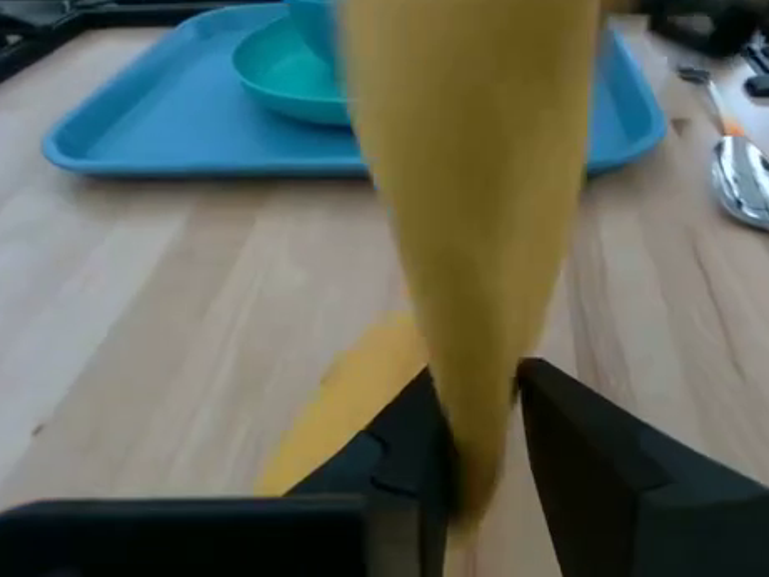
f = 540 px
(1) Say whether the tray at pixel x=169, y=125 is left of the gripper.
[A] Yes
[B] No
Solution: [A] Yes
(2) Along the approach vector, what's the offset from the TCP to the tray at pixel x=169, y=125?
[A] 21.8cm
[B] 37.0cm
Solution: [B] 37.0cm
